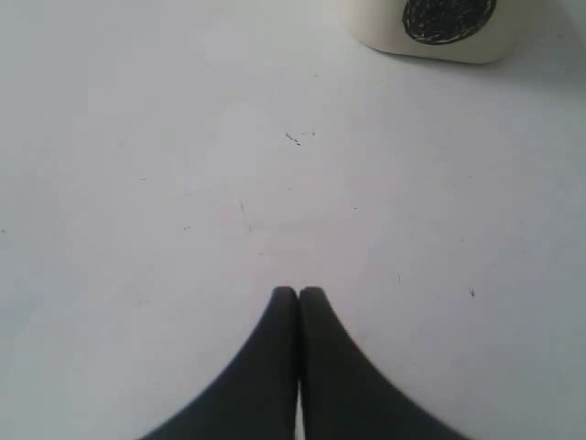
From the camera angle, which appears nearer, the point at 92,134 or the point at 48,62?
the point at 92,134

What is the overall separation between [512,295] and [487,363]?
1.89 inches

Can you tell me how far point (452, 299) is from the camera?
254mm

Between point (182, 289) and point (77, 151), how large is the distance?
11.9 centimetres

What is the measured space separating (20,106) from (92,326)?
17.0 cm

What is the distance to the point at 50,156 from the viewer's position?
0.28 meters

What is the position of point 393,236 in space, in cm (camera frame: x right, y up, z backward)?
(6.2, -2.2, -27.6)

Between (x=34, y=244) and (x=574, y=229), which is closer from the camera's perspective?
(x=34, y=244)

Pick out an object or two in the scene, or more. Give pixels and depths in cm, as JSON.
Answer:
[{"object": "circle bin", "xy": [439, 27], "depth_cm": 36.1}]

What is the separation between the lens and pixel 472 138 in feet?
1.12

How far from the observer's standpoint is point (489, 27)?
36.0cm

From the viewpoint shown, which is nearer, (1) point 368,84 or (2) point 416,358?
(2) point 416,358

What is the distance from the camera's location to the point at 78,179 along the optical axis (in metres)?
0.27

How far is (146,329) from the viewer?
8.75 inches

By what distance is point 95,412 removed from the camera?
0.20 m

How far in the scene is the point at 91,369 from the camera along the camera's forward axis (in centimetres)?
21.0

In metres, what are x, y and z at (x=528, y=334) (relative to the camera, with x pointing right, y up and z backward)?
(0.129, -0.073, -0.247)

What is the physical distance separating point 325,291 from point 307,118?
140 millimetres
